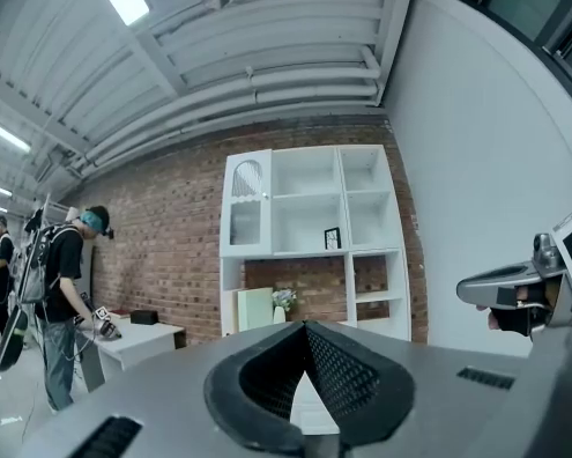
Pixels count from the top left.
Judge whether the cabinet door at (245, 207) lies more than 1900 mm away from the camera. No
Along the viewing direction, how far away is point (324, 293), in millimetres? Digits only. 1088
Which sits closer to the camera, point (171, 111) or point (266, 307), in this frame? point (266, 307)
